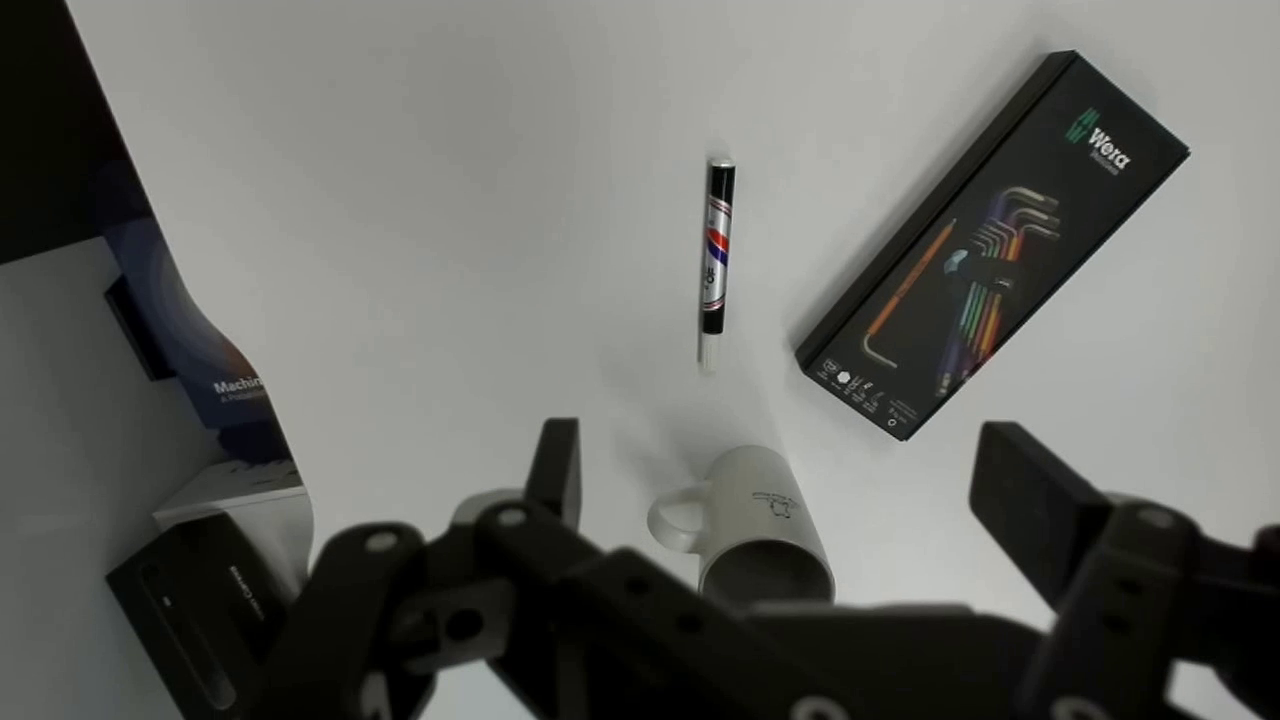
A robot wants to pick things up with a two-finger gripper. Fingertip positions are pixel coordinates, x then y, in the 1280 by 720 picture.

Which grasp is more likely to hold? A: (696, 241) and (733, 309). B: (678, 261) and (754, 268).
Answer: B

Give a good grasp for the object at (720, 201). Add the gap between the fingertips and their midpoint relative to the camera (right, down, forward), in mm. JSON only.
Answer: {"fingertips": [[687, 264], [744, 266]], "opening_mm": 39, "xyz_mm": [49, -67, 500]}

